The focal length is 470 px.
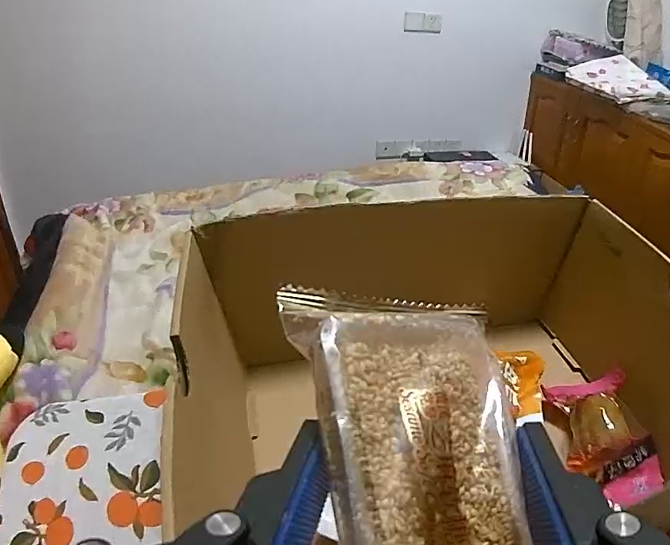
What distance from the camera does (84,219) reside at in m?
1.060

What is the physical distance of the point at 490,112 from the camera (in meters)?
2.133

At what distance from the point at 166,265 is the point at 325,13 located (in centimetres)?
130.5

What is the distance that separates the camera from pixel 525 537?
0.088m

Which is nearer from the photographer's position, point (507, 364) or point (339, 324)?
point (339, 324)

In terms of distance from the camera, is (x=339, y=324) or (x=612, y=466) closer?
(x=339, y=324)

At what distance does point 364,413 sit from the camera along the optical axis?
10.1 centimetres

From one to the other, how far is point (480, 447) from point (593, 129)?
197.0 centimetres

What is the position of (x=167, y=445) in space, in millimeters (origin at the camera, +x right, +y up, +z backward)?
(-64, -62, -160)

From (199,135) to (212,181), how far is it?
0.224m

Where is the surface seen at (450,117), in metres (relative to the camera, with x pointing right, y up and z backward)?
(0.521, 0.747, -2.113)

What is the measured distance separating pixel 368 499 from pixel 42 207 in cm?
230.7

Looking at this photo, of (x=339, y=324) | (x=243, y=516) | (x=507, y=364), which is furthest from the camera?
(x=507, y=364)

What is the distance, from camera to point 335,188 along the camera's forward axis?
4.338 ft

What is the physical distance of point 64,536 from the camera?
0.236 meters

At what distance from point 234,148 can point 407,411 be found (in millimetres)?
2025

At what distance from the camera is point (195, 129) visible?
1.901 metres

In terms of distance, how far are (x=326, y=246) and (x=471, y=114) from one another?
205.3 centimetres

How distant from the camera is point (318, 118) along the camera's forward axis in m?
1.998

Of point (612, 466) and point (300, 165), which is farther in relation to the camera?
point (300, 165)

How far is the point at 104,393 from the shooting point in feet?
2.149

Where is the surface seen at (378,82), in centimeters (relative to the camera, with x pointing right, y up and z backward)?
(16.5, 83.7, -195.9)

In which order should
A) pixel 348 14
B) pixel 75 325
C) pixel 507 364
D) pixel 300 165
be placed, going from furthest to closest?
pixel 300 165 > pixel 348 14 > pixel 75 325 > pixel 507 364
